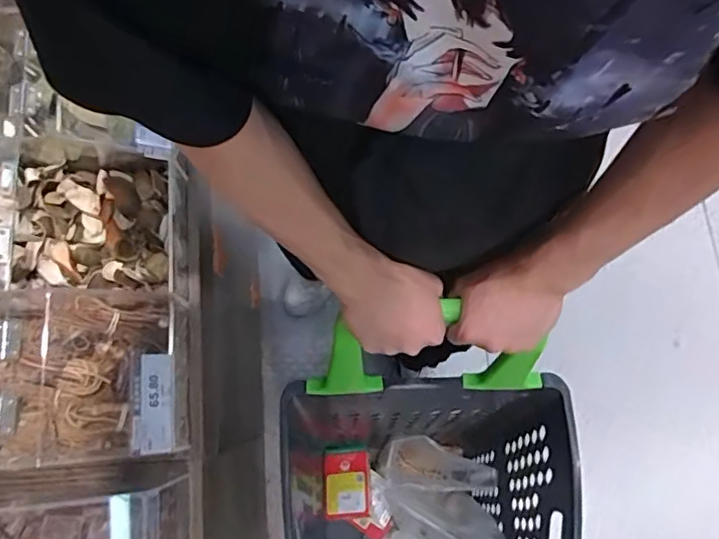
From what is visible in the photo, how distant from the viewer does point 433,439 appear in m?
1.011

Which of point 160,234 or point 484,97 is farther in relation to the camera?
point 160,234

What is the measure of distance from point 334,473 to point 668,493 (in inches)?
29.64

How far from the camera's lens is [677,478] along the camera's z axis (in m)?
1.284

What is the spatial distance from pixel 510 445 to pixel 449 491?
0.253m

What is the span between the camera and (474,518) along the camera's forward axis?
1.042 metres

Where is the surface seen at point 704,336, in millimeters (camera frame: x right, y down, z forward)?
(800, 156, 1341)

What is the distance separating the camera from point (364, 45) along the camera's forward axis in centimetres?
32.2

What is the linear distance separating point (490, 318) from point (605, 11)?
1.093 feet

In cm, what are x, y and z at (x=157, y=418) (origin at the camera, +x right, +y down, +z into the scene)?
(-20.7, 15.2, 55.0)

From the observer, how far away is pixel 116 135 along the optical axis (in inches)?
24.59

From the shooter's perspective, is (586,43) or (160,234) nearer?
(586,43)

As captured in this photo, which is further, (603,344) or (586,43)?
(603,344)

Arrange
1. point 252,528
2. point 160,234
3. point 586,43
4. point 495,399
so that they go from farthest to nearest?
point 252,528, point 495,399, point 160,234, point 586,43

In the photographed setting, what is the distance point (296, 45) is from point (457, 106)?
104mm

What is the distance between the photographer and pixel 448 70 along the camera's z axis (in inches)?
12.42

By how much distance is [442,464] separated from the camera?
113.9 centimetres

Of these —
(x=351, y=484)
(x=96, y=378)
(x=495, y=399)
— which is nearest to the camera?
(x=96, y=378)

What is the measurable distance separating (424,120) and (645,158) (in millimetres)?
178

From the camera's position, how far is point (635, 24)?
23.5cm

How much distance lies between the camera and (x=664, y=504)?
126.4 centimetres

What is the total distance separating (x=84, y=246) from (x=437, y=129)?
0.481m

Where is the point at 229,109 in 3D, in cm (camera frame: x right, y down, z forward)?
(-8.6, -10.6, 35.7)
